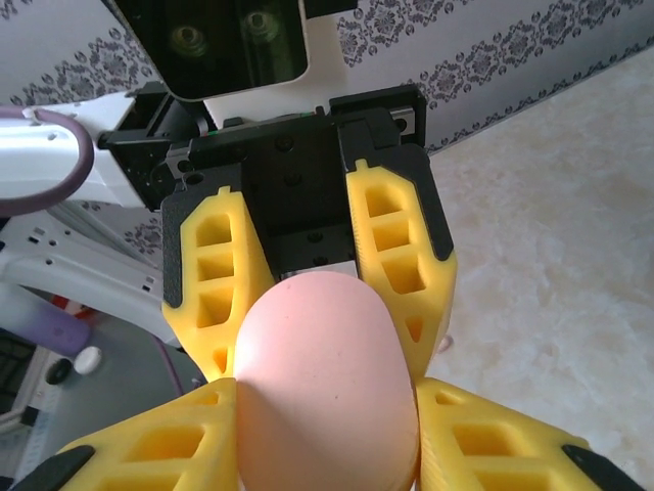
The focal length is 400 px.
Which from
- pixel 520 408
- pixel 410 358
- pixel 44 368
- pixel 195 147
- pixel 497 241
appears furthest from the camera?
pixel 44 368

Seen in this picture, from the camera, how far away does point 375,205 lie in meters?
0.127

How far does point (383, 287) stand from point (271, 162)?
0.070 metres

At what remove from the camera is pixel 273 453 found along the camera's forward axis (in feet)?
0.257

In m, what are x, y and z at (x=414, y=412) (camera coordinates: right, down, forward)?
(0.017, 0.033, 0.080)

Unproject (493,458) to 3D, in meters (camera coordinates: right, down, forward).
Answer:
(0.025, 0.032, 0.060)

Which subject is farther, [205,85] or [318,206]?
[318,206]

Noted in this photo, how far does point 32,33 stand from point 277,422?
64.5cm

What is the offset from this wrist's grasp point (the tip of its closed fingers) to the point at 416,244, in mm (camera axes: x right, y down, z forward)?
(24, -37, 19)

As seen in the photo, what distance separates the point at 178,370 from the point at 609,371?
56.0 centimetres

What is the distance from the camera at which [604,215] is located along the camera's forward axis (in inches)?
18.35

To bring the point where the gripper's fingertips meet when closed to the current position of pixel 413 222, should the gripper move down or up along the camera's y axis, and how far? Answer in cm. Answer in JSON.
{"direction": "up", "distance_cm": 4.3}

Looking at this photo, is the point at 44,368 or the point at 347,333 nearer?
the point at 347,333

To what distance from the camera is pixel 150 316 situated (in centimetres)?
40.6

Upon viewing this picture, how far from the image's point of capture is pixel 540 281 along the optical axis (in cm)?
45.3

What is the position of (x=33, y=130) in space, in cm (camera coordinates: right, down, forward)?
(-18.3, -7.4, 24.8)

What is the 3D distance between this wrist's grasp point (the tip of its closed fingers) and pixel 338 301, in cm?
2.3

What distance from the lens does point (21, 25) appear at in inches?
19.78

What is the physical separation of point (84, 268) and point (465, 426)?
38.6cm

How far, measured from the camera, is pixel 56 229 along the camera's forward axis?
366 mm

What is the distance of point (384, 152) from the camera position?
0.431ft

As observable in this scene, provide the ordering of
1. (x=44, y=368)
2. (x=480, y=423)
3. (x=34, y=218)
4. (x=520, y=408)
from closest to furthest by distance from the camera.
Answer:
(x=480, y=423)
(x=34, y=218)
(x=520, y=408)
(x=44, y=368)

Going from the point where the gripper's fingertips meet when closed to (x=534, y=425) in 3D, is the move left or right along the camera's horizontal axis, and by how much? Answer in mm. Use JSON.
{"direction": "right", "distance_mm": 36}

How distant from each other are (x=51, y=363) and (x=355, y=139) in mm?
885

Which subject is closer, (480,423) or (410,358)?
(480,423)

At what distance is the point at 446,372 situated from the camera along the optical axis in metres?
0.439

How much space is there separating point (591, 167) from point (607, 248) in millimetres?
131
